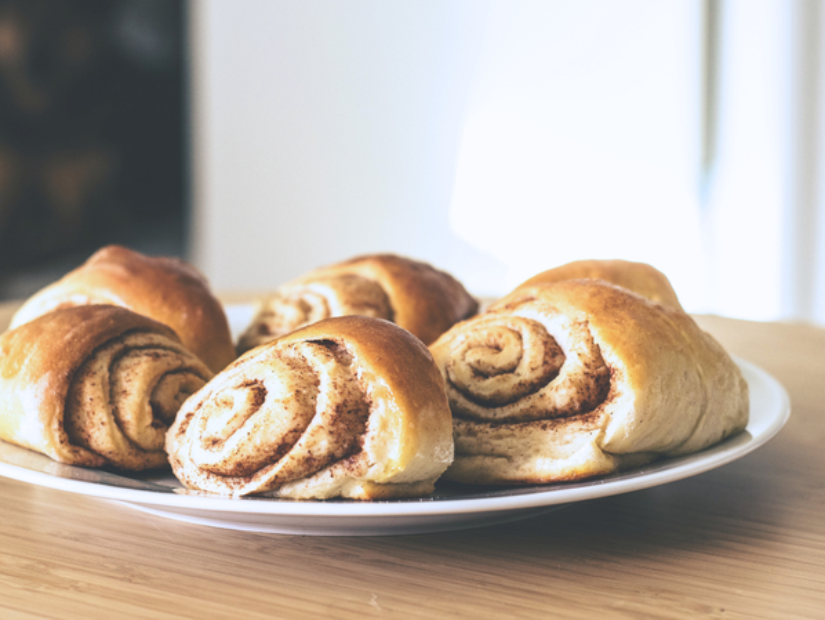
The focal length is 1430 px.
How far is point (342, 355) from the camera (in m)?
0.433
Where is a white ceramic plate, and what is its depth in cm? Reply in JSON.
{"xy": [315, 514], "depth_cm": 39.1}
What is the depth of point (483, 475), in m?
0.447
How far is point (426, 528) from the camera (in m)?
0.424
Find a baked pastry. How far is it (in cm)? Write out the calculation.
Location: (582, 384)
Edge pixels: (447, 390), (742, 379)
Span in pixels = sqrt((742 - 447)**2 + (390 - 379)**2) = 295 px
Physical span ~ 9.4 cm
Depth = focal length * physical span / span in pixels = 1430 * 9.4 / 295 = 45.6 cm
